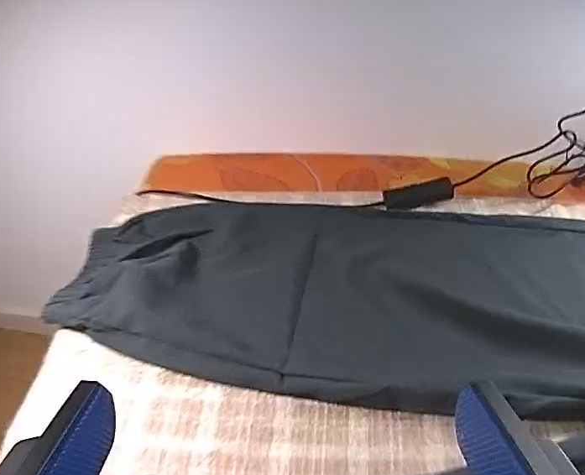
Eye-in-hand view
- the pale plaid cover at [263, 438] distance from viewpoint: 28.4 centimetres
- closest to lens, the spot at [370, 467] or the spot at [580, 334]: The spot at [370, 467]
